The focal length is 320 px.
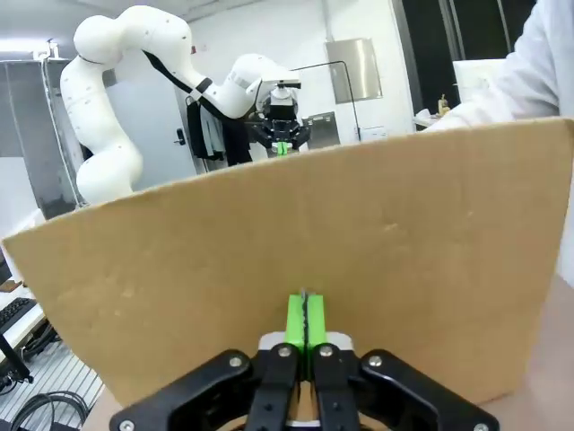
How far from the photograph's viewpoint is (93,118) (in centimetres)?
62.5

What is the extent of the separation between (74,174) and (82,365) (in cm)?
338.0

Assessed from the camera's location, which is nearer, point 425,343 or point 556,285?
point 425,343

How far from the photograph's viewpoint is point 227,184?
119 mm

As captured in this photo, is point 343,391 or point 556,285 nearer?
point 343,391

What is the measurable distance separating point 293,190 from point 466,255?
9.4 cm

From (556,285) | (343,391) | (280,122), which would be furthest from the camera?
(280,122)

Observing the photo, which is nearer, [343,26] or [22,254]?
[22,254]

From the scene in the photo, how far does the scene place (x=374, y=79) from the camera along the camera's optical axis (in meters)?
3.694

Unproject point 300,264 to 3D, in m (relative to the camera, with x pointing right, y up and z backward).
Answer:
(0.006, -0.019, -0.146)

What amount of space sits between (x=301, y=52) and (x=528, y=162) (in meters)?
4.053

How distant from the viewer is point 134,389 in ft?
0.649

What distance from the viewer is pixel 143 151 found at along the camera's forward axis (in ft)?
12.592

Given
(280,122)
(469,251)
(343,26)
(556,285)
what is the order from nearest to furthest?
(469,251) < (556,285) < (280,122) < (343,26)

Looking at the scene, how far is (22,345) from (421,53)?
447.6 centimetres

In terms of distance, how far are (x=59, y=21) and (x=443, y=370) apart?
389.6 cm

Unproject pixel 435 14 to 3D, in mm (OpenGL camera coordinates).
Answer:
(1894, 2665, -3185)

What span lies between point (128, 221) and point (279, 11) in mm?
4228

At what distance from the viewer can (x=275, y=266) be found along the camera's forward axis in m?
0.146

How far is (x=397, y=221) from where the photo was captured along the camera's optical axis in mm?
135

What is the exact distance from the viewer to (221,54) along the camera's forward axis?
11.972ft

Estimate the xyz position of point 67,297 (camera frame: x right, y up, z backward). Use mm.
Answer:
(-132, -45, -158)

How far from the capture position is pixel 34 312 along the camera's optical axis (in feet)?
2.288
